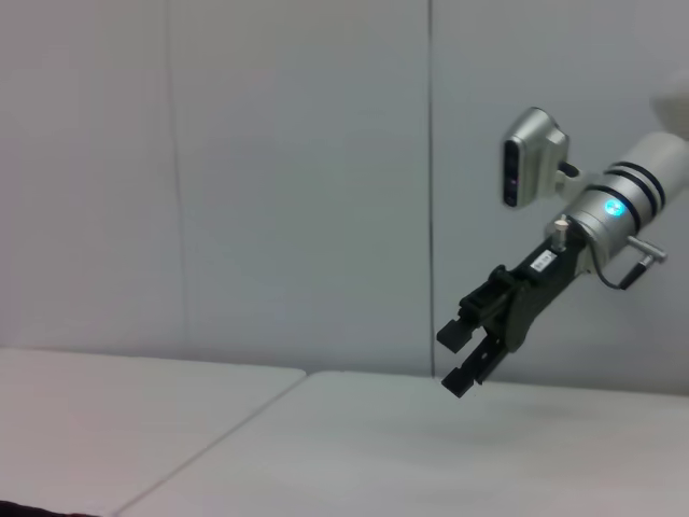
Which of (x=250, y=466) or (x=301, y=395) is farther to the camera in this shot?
(x=301, y=395)

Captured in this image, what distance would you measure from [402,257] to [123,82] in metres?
0.492

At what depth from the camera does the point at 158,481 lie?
592 millimetres

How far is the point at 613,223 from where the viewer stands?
0.574 m

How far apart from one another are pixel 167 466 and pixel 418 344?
1.300ft

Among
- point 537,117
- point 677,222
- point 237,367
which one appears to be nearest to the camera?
point 537,117

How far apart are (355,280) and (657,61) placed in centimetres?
45.5

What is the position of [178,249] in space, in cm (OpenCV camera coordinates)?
(-24.1, -2.0, 99.5)

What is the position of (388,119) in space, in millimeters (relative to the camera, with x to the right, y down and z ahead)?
(67, -191, 872)

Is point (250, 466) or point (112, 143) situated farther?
point (112, 143)

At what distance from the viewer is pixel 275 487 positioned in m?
0.572

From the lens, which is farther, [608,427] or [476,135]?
[476,135]

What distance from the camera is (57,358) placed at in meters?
1.026

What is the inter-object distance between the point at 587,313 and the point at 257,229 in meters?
0.459

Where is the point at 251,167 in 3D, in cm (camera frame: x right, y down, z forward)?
(-12.3, -13.7, 94.2)

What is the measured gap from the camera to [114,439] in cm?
69.1

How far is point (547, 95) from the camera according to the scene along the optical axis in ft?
2.648

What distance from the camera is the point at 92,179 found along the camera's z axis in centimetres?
102.1

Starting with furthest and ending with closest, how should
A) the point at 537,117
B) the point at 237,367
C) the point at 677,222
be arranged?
the point at 237,367, the point at 677,222, the point at 537,117

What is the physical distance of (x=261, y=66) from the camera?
91.8 cm

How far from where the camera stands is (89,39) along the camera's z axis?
0.990 metres

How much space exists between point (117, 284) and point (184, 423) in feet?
1.236

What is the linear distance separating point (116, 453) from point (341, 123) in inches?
19.71
